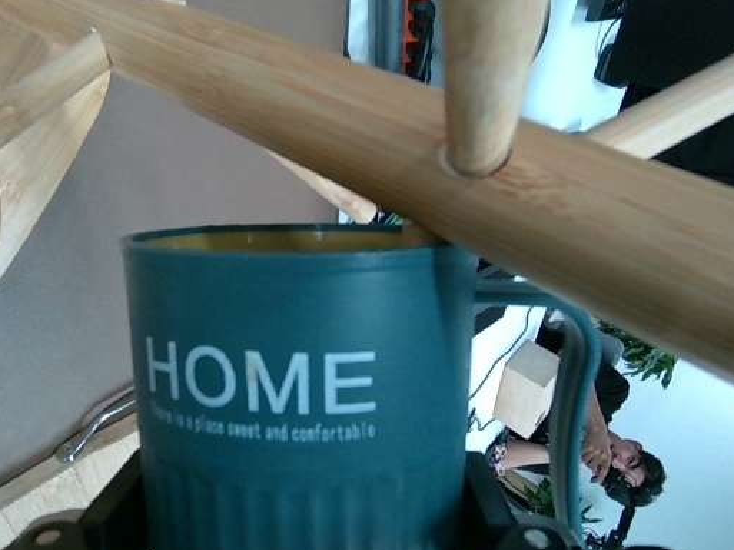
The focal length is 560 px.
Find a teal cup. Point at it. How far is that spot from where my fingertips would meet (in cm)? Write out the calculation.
Where the fingertips would meet: pixel (308, 488), depth ≈ 16.4 cm
Teal cup: pixel (302, 351), depth ≈ 9.5 cm
Forward = object depth - fingertip depth = 9.5 - 16.4 = -6.9 cm
Right of the fingertips ≈ 0.3 cm
Down from the fingertips ≈ -5.0 cm
Distance = √(forward² + right² + down²) = √((-6.9)² + 0.3² + (-5.0)²) = 8.5 cm
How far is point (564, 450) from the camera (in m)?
0.154
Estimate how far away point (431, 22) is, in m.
0.404
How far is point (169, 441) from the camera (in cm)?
10.7
